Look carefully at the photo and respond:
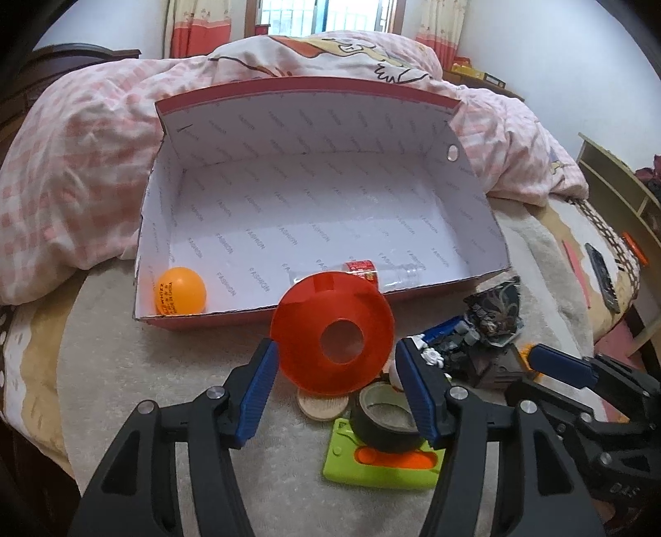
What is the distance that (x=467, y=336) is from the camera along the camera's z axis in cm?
14.6

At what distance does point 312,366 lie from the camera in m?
0.126

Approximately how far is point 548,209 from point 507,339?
0.470 m

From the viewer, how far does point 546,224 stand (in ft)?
1.193

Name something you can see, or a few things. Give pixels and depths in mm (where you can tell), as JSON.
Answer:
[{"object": "green card", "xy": [372, 467], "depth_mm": 109}, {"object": "pink quilt", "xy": [83, 165]}, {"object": "orange funnel", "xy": [333, 333], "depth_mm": 126}, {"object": "orange ball", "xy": [181, 290], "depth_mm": 141}, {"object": "open shoe box", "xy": [488, 231], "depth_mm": 195}, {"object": "clear plastic bottle", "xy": [397, 271]}]

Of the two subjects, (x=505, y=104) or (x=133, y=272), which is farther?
(x=505, y=104)

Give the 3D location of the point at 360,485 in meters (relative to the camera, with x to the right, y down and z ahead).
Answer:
(0.014, 0.117, 0.106)

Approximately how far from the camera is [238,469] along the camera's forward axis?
0.111 meters

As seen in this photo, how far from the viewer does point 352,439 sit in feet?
0.385

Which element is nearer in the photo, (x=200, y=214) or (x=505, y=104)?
(x=200, y=214)

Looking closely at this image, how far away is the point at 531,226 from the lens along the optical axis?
0.313m

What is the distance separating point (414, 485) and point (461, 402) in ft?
0.279

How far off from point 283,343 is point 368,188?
0.563ft

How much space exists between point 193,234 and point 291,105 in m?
0.140

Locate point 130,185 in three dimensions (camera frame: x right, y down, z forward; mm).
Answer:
(-196, -88, 171)

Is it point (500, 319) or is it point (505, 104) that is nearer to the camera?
point (500, 319)

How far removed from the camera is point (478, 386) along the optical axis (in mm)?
152

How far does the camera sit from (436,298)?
206mm
